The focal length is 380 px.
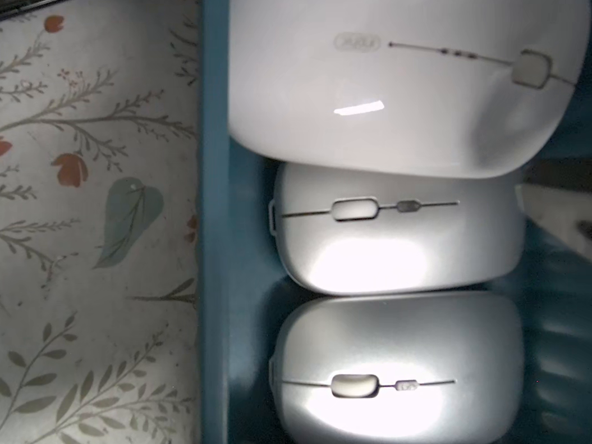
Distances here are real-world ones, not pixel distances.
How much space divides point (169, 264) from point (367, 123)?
3.04 inches

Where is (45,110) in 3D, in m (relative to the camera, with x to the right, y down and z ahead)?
(-0.085, -0.036, 0.115)

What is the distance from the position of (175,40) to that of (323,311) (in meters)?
0.106

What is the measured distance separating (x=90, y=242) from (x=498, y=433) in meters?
0.161

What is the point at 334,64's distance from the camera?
0.357 ft

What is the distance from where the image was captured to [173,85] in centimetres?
13.6

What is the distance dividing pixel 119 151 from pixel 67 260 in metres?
0.041

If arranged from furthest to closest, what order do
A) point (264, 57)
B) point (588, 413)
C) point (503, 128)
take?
point (588, 413) > point (503, 128) > point (264, 57)

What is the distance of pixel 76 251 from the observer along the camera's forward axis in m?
0.117

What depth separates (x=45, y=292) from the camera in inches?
4.40

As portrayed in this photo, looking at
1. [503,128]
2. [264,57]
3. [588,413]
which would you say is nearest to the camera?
[264,57]

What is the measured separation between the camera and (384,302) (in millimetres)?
140

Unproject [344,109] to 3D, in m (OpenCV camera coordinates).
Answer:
(0.012, -0.028, 0.112)

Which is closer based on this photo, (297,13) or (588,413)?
(297,13)

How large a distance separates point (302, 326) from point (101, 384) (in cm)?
7.4

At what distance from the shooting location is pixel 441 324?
14.5 centimetres

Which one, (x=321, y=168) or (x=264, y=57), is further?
(x=321, y=168)

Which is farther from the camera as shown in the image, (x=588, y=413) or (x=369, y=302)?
(x=588, y=413)

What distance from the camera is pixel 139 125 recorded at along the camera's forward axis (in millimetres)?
129

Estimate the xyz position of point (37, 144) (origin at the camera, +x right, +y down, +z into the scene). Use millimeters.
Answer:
(-87, -25, 113)

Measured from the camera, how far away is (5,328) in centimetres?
10.5

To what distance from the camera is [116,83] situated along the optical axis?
0.414 feet

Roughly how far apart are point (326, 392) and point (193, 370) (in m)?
0.048
